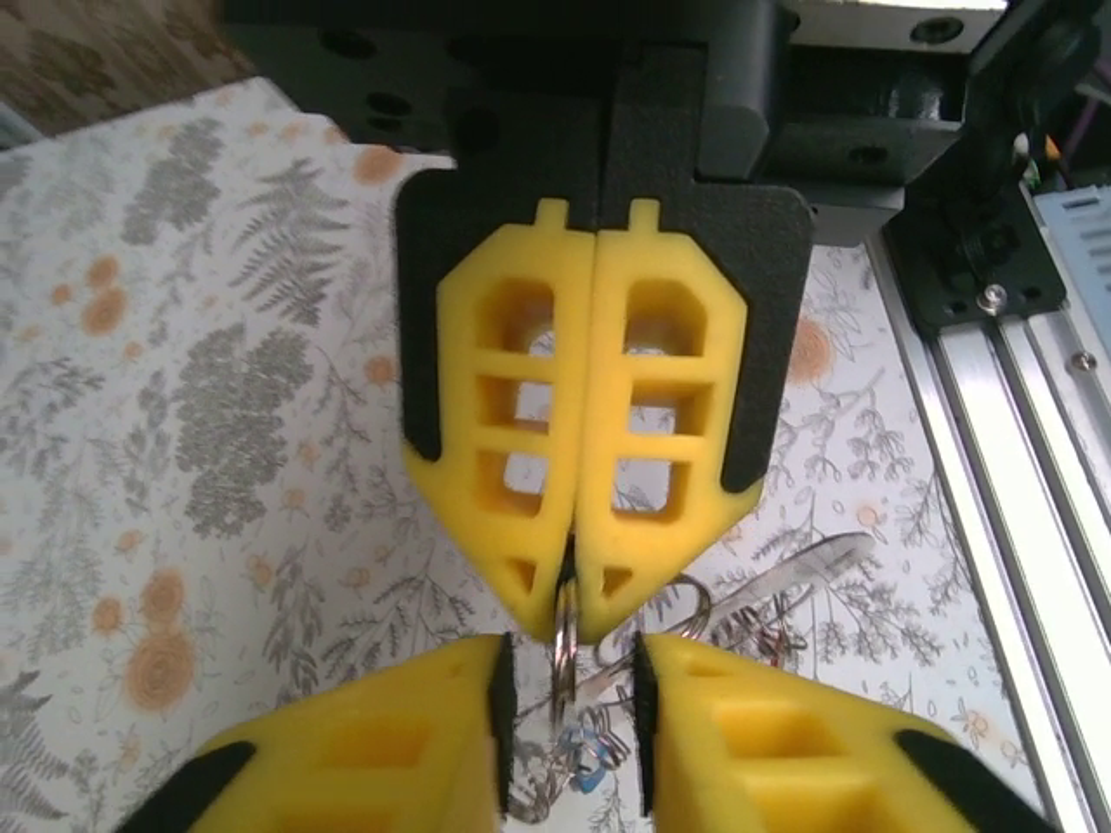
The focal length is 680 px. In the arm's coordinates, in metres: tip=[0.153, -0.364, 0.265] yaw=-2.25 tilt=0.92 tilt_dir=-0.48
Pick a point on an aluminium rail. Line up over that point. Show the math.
Aluminium rail: at (1025, 469)
Going straight down, the gripper lands at: (584, 668)
Offset right in the picture ~ 0.160 m
Offset up in the picture ~ 0.103 m
Picture right, in the arm's axes = (cos(yaw), sin(yaw)) = (cos(-2.25), sin(-2.25)) = (-0.628, -0.778)
Picture up, in the arm's axes = (-sin(yaw), cos(yaw)) = (0.778, -0.628)
Move = offset right * picture right + offset up * picture up = 0.160 * (-0.628, -0.778) + 0.103 * (0.778, -0.628) = (-0.020, -0.189) m
New position = tip + move = (0.153, -0.364) + (-0.020, -0.189) = (0.133, -0.553) m
Distance to move = sqrt((-0.020)**2 + (-0.189)**2) = 0.190 m
Lined up before moving (within 0.02 m)? 0.190 >= 0.02, so no
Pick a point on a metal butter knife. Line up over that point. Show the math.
Metal butter knife: at (816, 573)
Going straight down, the gripper lands at: (584, 668)
Offset right in the picture ~ 0.058 m
Offset up in the picture ~ 0.060 m
Picture right, in the arm's axes = (cos(yaw), sin(yaw)) = (cos(-2.25), sin(-2.25)) = (-0.628, -0.778)
Picture up, in the arm's axes = (-sin(yaw), cos(yaw)) = (0.778, -0.628)
Move = offset right * picture right + offset up * picture up = 0.058 * (-0.628, -0.778) + 0.060 * (0.778, -0.628) = (0.010, -0.083) m
New position = tip + move = (0.153, -0.364) + (0.010, -0.083) = (0.163, -0.447) m
Distance to move = sqrt(0.010**2 + (-0.083)**2) = 0.084 m
Lined up before moving (within 0.02 m)? 0.084 >= 0.02, so no
